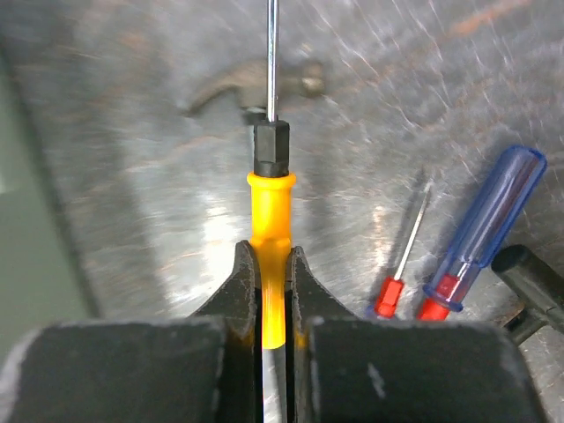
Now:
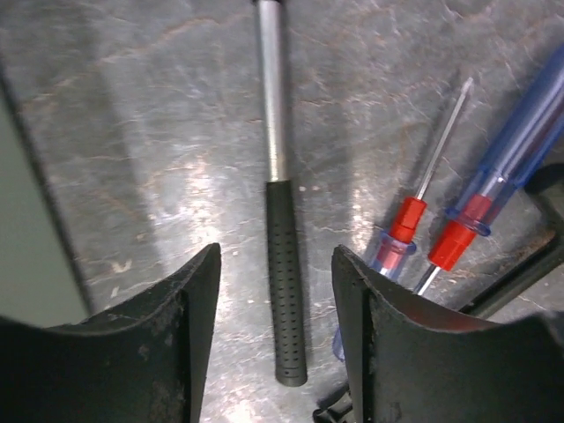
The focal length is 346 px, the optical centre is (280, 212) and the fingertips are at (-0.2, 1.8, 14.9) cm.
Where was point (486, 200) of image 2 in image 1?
[455, 280]
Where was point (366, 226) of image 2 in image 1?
[354, 300]
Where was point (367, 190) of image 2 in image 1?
[352, 270]
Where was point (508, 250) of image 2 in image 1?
[486, 319]
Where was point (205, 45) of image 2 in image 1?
[210, 156]
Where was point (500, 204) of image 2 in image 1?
[467, 283]
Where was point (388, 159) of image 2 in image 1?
[368, 243]
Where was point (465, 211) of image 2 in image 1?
[437, 290]
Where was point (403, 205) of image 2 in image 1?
[384, 283]
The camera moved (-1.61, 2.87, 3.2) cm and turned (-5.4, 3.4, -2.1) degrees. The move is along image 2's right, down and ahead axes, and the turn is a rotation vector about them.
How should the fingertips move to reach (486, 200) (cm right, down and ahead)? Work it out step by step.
Same point in image 1: (455, 280)
Lens distortion: small
Without the rotation = (455, 280) rotated by (5.4, -3.4, 2.1) degrees = (426, 251)
Parallax in x = 426 - 486 = -60 px
Pixels from centre = 426 - 280 = 146 px
Depth = (focal length * move right - pixels from centre * move ahead) / parallax = (346 * (-1.61) - 146 * 3.2) / (-60) = (-557.06 - 467.2) / (-60) = -1024.26 / (-60) = 17.1 cm
Right of the camera = (x - centre x) * depth / focal length = (486 - 280) * 17.1 / 346 = 10.2 cm
Down from the camera = (y - centre y) * depth / focal length = (200 - 212) * 17.1 / 346 = -0.6 cm
Offset = (right, down, depth) - fingertips = (10.2, -0.6, 17.1) - (-0.2, 1.8, 14.9) = (10.4, -2.4, 2.2) cm
Between the fingers? no
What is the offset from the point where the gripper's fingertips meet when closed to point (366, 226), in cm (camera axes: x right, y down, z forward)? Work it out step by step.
Same point in image 1: (354, 300)
Lens distortion: small
Without the rotation = (354, 300) rotated by (5.4, -3.4, 2.1) degrees = (329, 267)
Parallax in y = 267 - 226 = 41 px
Pixels from centre = 267 - 212 = 55 px
Depth = (focal length * move down - pixels from centre * move ahead) / parallax = (346 * 2.87 - 55 * 3.2) / 41 = (993.02 - 176) / 41 = 817.02 / 41 = 19.9 cm
Right of the camera = (x - centre x) * depth / focal length = (366 - 280) * 19.9 / 346 = 4.9 cm
Down from the camera = (y - centre y) * depth / focal length = (226 - 212) * 19.9 / 346 = 0.8 cm
Offset = (right, down, depth) - fingertips = (4.9, 0.8, 19.9) - (-0.2, 1.8, 14.9) = (5.1, -1.0, 5.0) cm
Between the fingers? no
